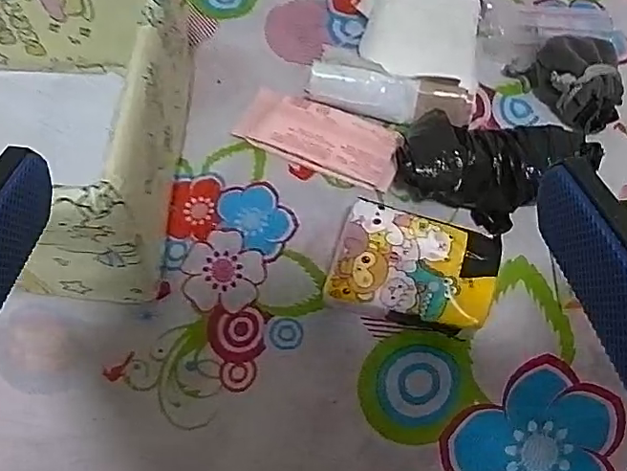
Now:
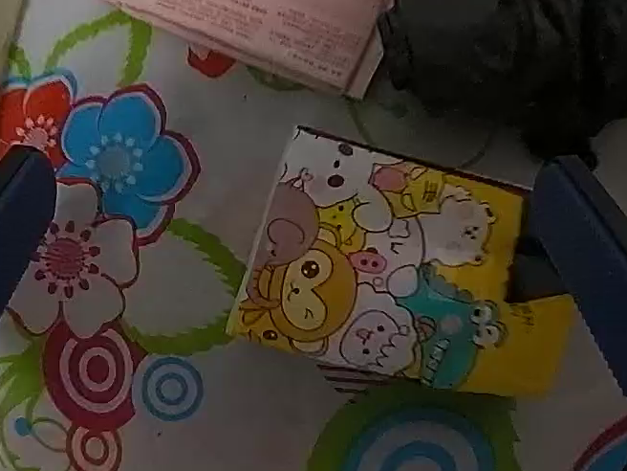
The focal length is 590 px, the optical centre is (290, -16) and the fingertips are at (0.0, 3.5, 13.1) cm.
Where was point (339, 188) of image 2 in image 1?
[378, 224]
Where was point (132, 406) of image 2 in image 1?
[263, 345]
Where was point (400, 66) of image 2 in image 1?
[407, 173]
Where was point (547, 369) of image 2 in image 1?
[481, 312]
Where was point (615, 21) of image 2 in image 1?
[521, 152]
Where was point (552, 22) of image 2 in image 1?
[487, 152]
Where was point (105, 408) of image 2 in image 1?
[245, 349]
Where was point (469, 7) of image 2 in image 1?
[443, 144]
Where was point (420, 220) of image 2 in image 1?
[417, 240]
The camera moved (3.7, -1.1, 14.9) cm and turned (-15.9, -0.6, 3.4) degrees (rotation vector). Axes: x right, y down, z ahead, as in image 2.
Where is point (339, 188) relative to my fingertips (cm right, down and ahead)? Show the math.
Same point in image 1: (378, 224)
Lens distortion: too large to triangulate
Depth ≈ 12.6 cm
Right of the camera ≈ 1.1 cm
Down from the camera ≈ 4.5 cm
Offset = (right, down, depth) - fingertips = (1.1, 4.5, 12.6) - (0.0, 3.5, 13.1) = (1.1, 1.0, -0.5) cm
Would closing now pinch that exact spot? yes
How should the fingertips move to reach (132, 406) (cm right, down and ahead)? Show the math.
Same point in image 1: (263, 345)
Lens distortion: large, but it mostly cancels out here
Corrected for the turn = (263, 345) rotated by (15.9, 0.6, -3.4) degrees = (286, 149)
Parallax in y = 149 - 406 = -257 px
Pixels from centre = 149 - (-16) = 165 px
Depth = (focal length · move down - pixels from centre · move ahead) / parallax = (590 · (-1.1) - 165 · 14.9) / (-257) = (-649 - 2458.5) / (-257) = -3107.5 / (-257) = 12.1 cm
Right of the camera ≈ -4.1 cm
Down from the camera ≈ 11.0 cm
Offset = (right, down, depth) - fingertips = (-4.1, 11.0, 12.1) - (0.0, 3.5, 13.1) = (-4.1, 7.5, -1.0) cm
Would closing now pinch that exact spot? no
